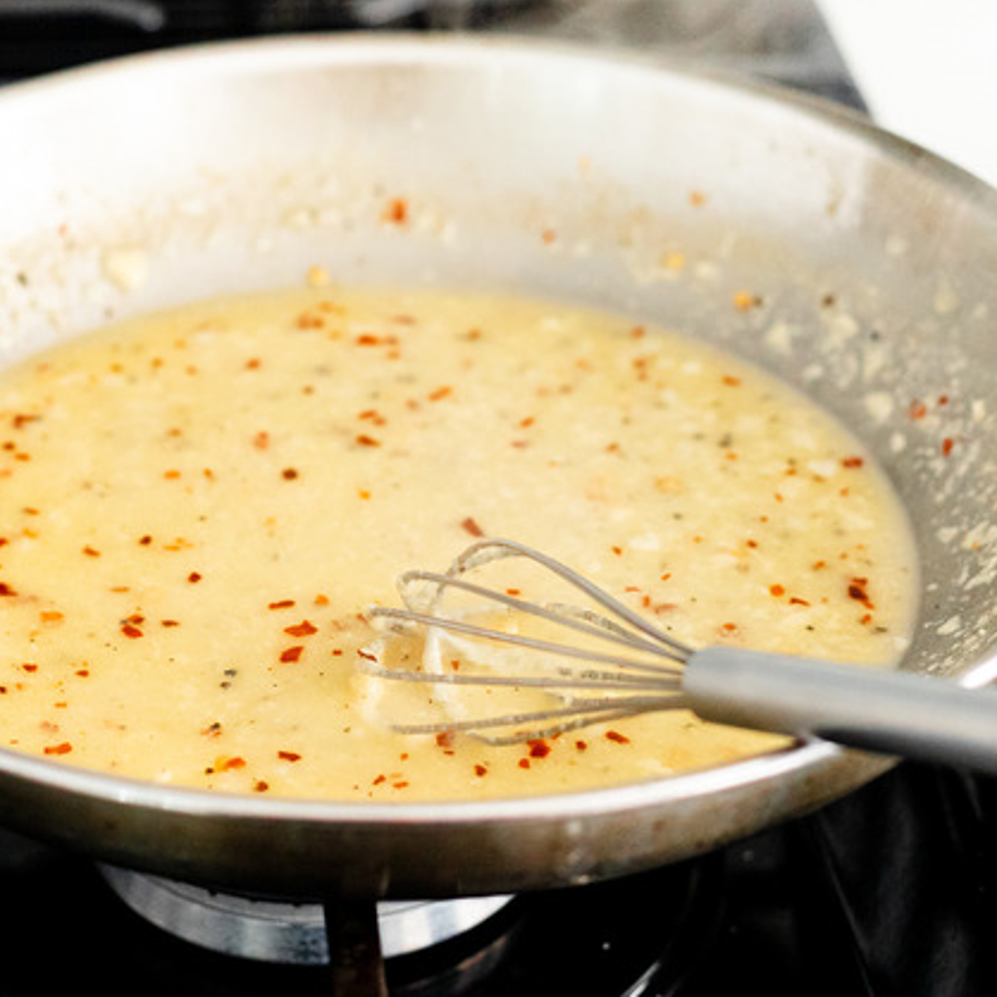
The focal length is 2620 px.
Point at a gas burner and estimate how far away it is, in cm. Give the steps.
Location: (287, 917)
Opposite edges: (110, 888), (502, 907)
Size in the image = sqrt((502 - 110)**2 + (907 - 888)**2) = 392 px
Actual size ~ 7.6 cm
Distance from the camera = focal length * actual size / size in the image = 2620 * 7.6 / 392 = 50.8 cm
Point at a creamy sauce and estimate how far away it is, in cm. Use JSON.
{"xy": [308, 504], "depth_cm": 61.6}
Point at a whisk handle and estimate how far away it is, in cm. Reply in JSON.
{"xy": [898, 714], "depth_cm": 42.1}
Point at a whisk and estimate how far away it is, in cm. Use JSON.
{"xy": [702, 683], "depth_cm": 44.2}
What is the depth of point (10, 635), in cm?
57.0
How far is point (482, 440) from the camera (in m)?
0.65
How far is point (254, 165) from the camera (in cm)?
69.9
